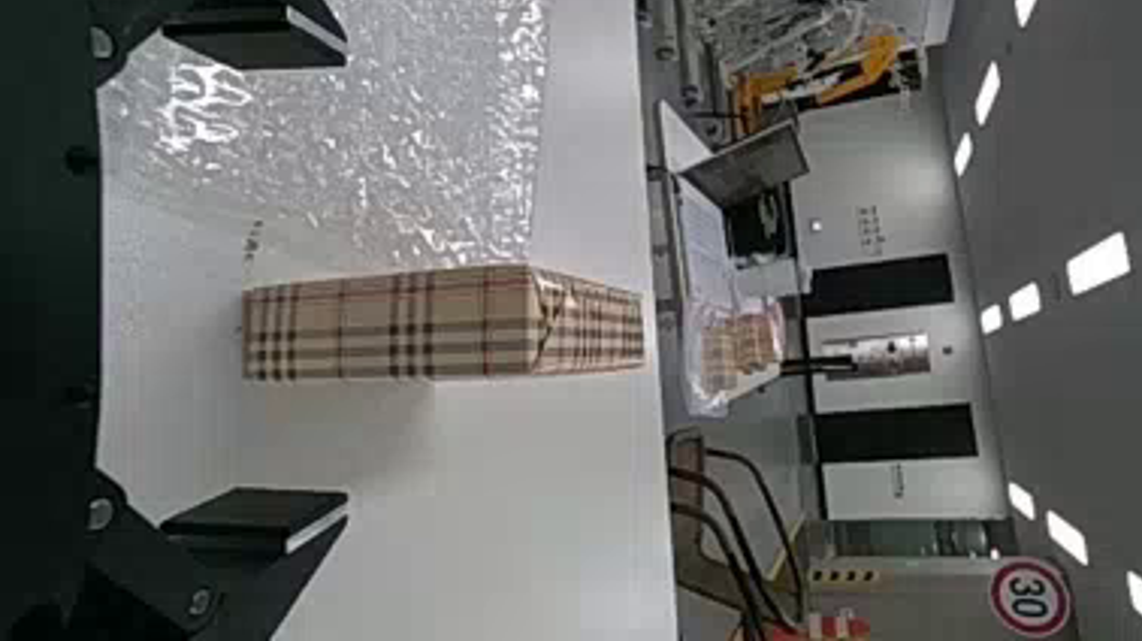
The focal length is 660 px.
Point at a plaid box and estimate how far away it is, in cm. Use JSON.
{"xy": [406, 325], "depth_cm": 19.3}
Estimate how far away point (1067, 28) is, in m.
4.148
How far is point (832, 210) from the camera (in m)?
6.456
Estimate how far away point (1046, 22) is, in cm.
441.6
